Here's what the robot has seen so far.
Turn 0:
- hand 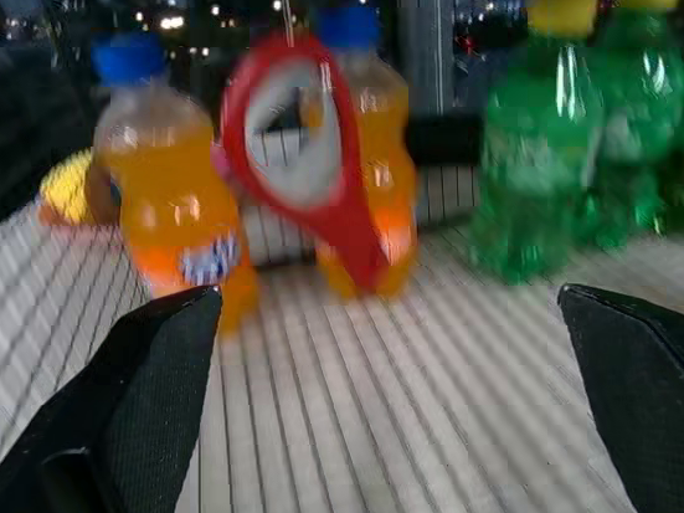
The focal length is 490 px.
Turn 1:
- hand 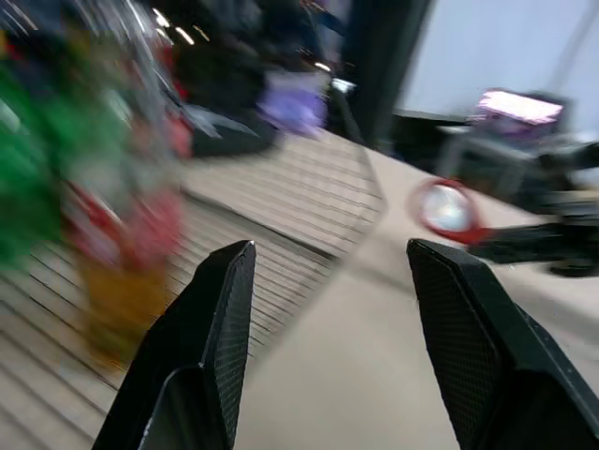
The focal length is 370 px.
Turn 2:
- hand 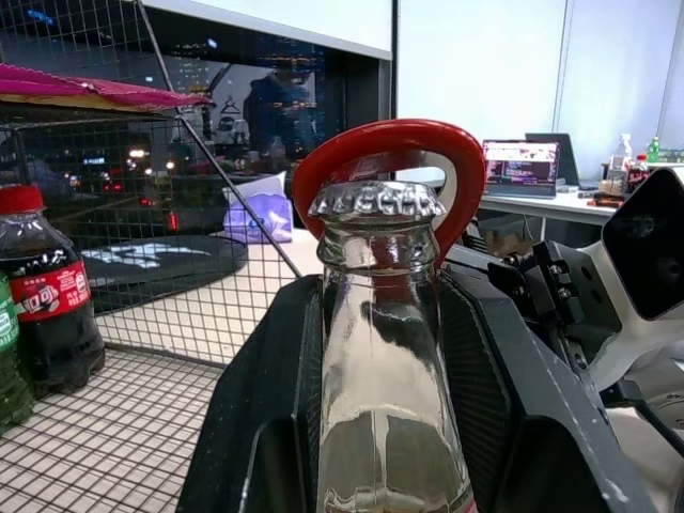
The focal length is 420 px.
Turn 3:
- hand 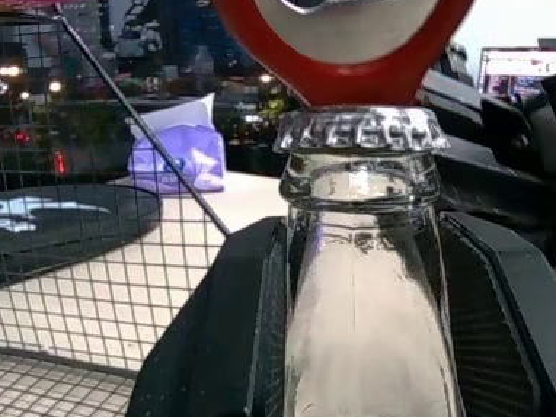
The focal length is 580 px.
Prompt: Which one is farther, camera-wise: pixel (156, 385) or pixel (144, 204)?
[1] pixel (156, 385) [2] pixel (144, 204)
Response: [2]

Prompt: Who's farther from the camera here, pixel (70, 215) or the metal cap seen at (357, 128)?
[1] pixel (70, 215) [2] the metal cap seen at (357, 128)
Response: [1]

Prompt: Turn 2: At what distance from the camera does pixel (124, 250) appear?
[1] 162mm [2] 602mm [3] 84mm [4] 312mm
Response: [2]

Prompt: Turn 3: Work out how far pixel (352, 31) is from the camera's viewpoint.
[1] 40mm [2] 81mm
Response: [2]

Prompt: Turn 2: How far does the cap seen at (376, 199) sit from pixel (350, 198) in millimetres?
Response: 5mm

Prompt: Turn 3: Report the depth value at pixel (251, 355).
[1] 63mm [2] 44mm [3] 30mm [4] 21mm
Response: [1]

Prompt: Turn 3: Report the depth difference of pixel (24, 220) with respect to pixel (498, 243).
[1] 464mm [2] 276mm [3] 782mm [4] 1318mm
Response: [1]

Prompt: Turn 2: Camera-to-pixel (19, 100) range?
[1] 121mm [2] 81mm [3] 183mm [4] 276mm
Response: [3]

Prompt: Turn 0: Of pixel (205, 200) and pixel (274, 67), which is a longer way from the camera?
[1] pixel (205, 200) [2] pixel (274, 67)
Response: [1]

